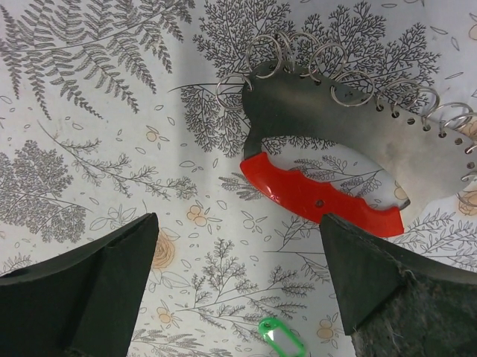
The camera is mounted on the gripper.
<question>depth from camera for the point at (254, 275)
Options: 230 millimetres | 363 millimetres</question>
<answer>230 millimetres</answer>
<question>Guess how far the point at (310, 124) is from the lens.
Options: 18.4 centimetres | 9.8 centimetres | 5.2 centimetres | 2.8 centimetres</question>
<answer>18.4 centimetres</answer>
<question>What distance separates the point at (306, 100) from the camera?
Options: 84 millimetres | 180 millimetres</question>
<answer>180 millimetres</answer>
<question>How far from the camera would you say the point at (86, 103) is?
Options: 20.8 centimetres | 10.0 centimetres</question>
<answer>20.8 centimetres</answer>
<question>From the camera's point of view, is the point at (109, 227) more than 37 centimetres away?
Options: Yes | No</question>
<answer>No</answer>
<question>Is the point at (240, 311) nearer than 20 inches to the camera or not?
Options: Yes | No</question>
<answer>Yes</answer>
